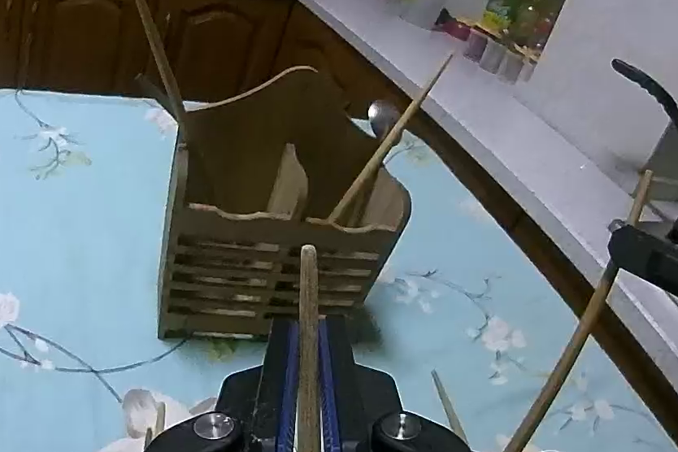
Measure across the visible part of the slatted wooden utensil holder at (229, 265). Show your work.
Real size: about 14.8 cm
Edges: (168, 202), (410, 202)
Size in pixels = 410 - 168 = 242 px
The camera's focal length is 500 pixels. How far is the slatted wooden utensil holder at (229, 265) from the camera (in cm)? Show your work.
Depth = focal length * real size / size in pixels = 500 * 14.8 / 242 = 30.6 cm
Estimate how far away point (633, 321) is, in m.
0.461
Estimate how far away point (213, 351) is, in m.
0.337
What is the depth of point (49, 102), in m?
0.523
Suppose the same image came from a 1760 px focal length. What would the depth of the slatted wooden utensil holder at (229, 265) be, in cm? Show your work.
Depth = focal length * real size / size in pixels = 1760 * 14.8 / 242 = 107.6 cm
